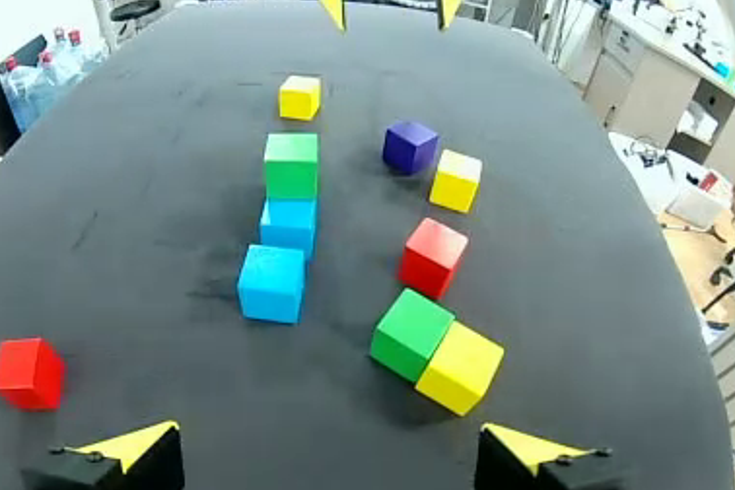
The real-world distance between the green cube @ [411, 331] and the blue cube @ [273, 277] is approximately 7.5 cm.
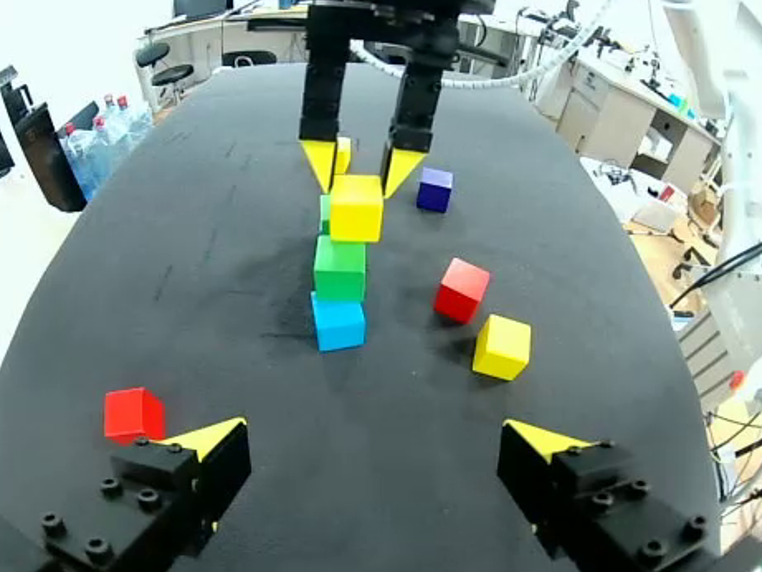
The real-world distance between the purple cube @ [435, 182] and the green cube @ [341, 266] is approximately 16.1 cm.
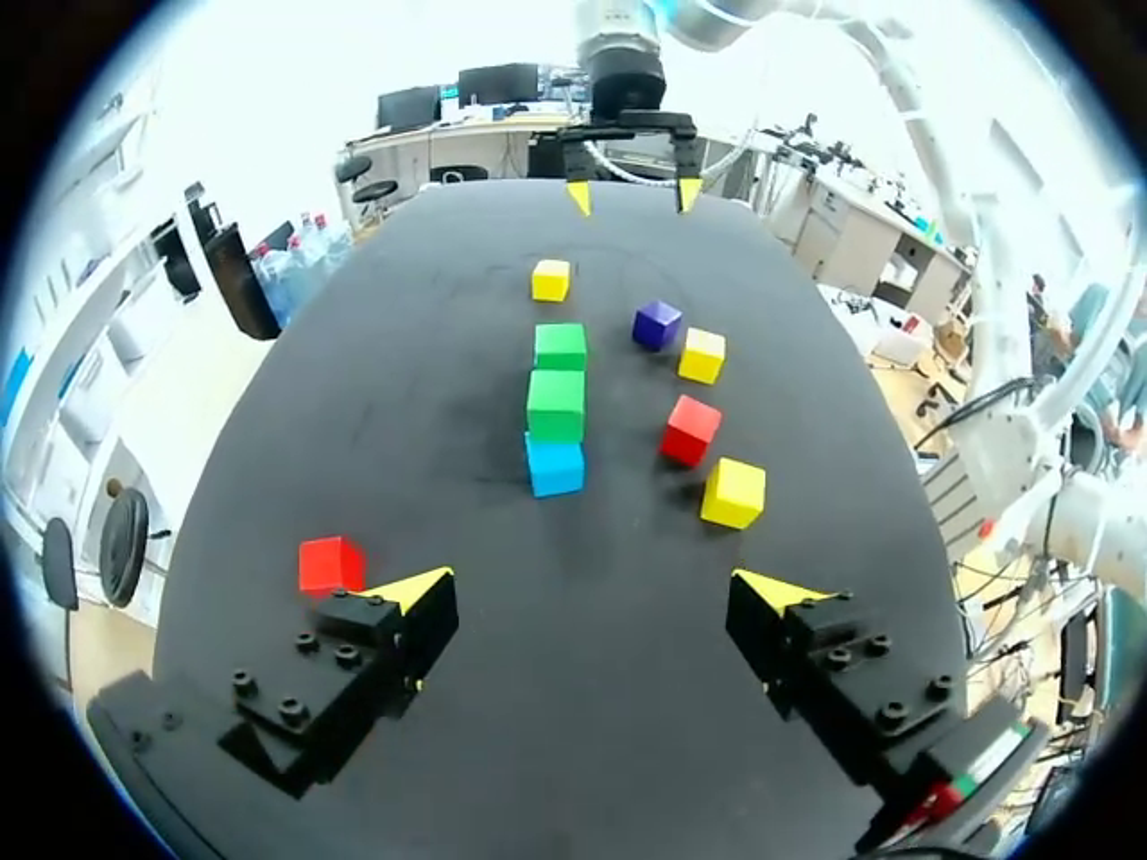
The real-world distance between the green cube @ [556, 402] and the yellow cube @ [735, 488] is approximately 11.5 cm.
